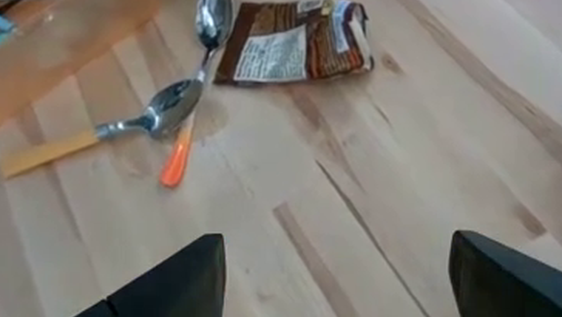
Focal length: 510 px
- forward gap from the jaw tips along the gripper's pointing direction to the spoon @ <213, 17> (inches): 13
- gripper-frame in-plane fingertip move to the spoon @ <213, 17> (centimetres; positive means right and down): [-8, -3]
